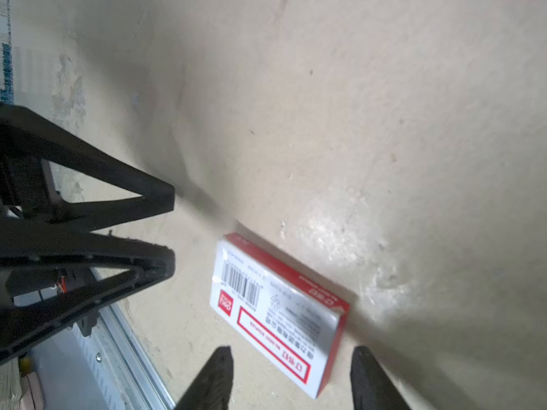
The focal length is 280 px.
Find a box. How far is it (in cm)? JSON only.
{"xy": [289, 316], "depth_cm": 11.6}
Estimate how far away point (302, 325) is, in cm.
11.2
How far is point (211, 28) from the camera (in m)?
0.14
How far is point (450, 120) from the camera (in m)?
0.08
